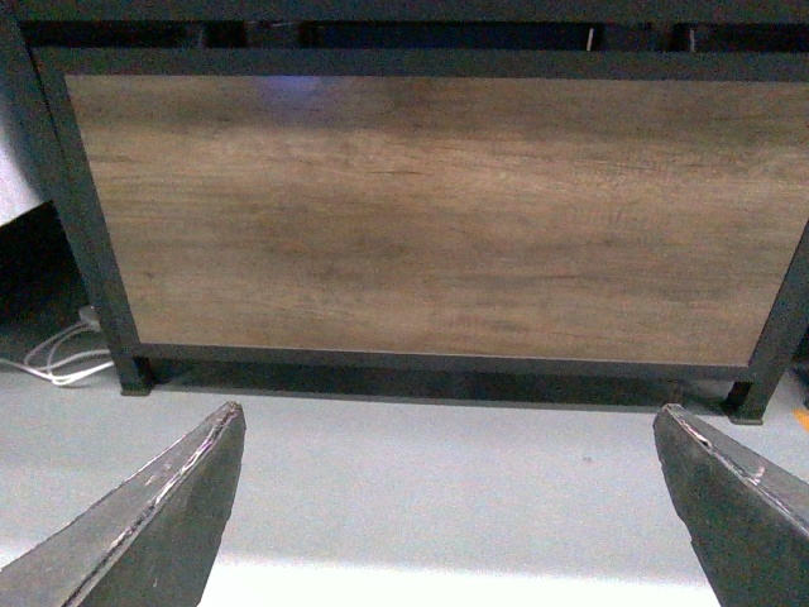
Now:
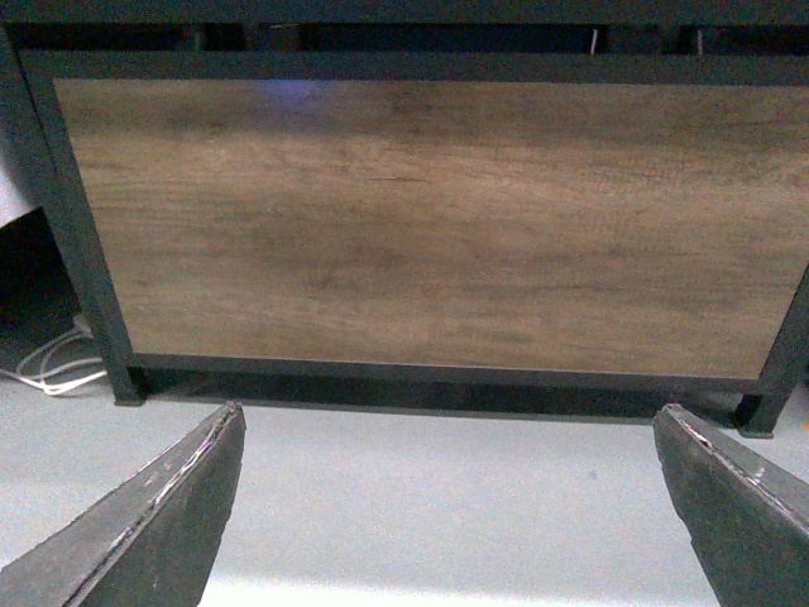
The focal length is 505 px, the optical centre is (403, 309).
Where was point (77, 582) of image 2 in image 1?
on the gripper
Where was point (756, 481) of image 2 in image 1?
on the gripper
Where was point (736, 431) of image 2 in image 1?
[727, 419]
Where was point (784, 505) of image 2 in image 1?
on the gripper
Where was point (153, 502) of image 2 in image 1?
on the gripper
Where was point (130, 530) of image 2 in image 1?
on the gripper
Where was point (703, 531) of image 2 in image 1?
on the gripper
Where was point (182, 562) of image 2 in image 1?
on the gripper
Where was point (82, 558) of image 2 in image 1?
on the gripper
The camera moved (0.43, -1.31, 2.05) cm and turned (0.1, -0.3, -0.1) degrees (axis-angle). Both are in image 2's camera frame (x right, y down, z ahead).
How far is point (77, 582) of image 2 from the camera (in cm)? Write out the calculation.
Match in image 1: it moves with the camera, so can't triangulate
Depth by eye ≈ 5.9 cm
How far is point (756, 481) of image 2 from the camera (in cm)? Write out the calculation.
Match in image 1: it moves with the camera, so can't triangulate
Depth by eye ≈ 7.5 cm
